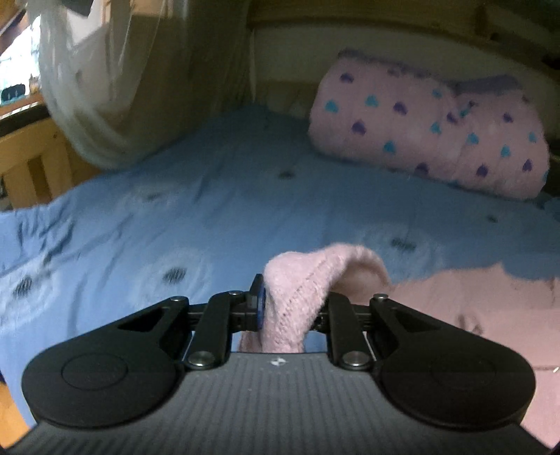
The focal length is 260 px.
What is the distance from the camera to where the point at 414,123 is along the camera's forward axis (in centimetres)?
65.4

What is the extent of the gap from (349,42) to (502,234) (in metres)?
1.131

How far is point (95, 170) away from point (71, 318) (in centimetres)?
49.9

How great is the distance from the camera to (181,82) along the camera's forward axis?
0.843 m

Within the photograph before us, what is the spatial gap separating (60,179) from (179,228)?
40.2 cm

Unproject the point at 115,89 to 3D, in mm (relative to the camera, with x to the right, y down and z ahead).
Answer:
(-473, -373, 568)

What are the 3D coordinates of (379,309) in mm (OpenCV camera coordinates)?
(36, 33, 86)

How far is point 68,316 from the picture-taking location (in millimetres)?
271

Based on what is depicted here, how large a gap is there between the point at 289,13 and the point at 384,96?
2.730 ft

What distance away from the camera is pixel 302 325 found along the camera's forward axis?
0.097 metres

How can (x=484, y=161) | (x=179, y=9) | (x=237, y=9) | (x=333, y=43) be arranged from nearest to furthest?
(x=484, y=161) < (x=179, y=9) < (x=237, y=9) < (x=333, y=43)

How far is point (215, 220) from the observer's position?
51.2 cm

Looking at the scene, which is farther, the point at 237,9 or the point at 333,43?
the point at 333,43

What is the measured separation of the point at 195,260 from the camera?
0.407m

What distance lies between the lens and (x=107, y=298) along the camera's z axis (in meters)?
0.316

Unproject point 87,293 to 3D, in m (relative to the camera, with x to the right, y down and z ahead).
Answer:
(-0.304, 0.117, 0.316)

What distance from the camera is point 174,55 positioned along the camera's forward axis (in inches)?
29.55

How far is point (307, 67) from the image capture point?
4.004ft

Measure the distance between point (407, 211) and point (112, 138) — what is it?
806 mm

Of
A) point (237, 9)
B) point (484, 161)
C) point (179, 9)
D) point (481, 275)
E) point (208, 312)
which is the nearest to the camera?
point (208, 312)

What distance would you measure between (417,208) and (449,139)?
10.53 inches

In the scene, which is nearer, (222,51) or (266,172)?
(266,172)

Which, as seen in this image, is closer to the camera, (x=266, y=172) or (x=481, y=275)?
(x=481, y=275)
